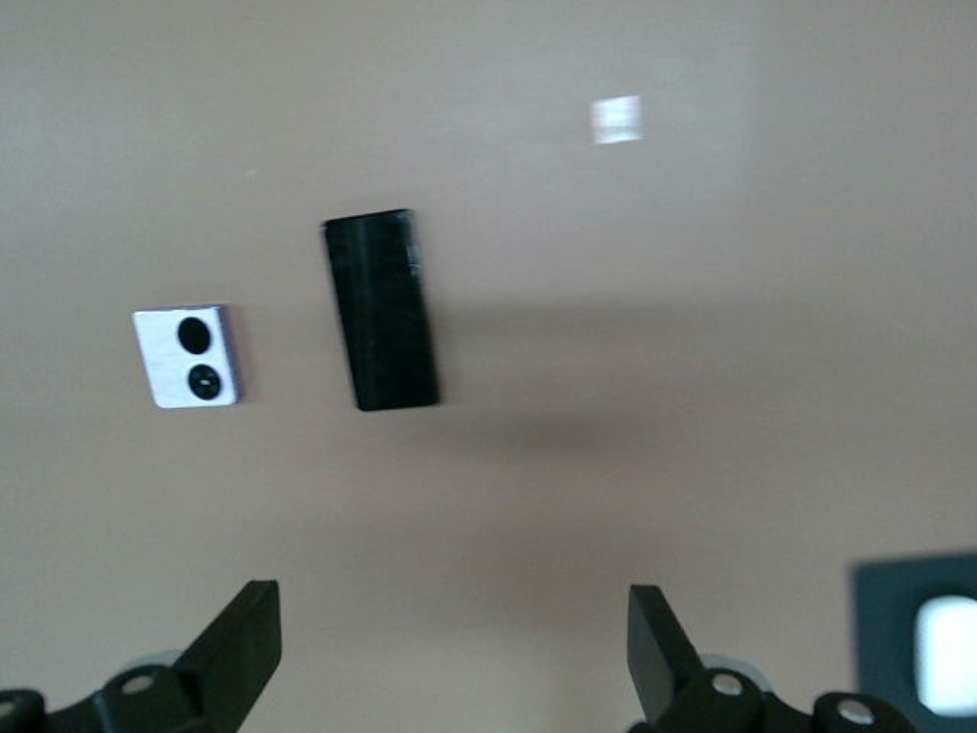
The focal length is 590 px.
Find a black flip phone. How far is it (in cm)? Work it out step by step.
Location: (374, 263)
Edge pixels: (365, 215), (398, 406)
Apparent size = sqrt((398 - 365)**2 + (406 - 215)**2) = 194 px
Real size ~ 15.4 cm
Distance = focal length * real size / apparent size = 590 * 15.4 / 194 = 46.8 cm
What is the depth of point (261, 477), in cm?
53.0
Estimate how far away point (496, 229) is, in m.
0.450
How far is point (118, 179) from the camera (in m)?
0.467
